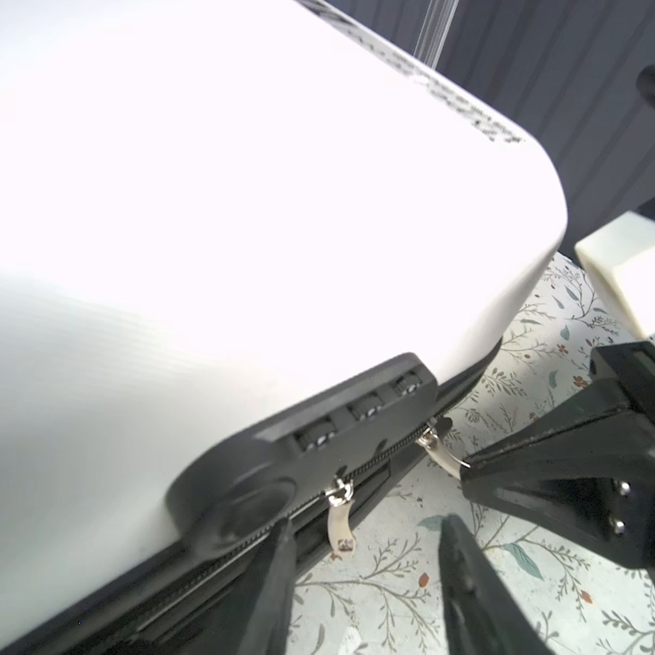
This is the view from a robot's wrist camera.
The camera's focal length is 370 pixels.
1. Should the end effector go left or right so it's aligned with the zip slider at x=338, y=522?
Left.
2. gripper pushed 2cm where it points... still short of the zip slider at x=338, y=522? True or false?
True.
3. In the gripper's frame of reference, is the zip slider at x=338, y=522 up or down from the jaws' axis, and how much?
Down 4.6cm.
